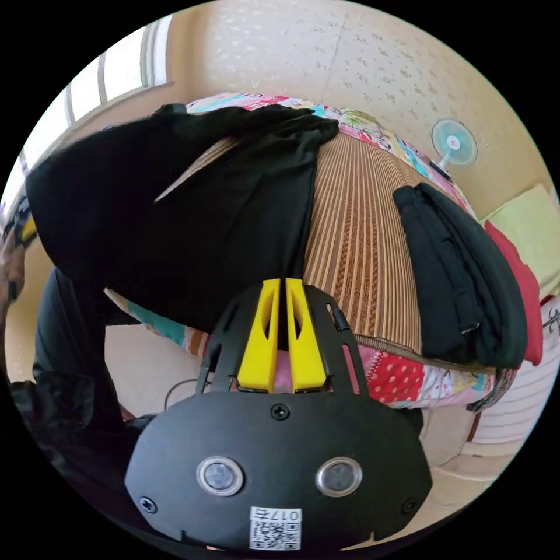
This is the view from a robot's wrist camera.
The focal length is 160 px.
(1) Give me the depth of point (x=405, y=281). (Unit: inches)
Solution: around 9.2in
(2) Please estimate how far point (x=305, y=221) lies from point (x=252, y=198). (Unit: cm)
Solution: around 9.6cm
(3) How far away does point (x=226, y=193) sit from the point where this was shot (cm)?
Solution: around 23.7cm
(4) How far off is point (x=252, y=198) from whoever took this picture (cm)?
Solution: around 24.4cm
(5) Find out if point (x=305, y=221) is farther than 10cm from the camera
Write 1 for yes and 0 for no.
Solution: 1
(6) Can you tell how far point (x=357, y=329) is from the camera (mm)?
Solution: around 186mm
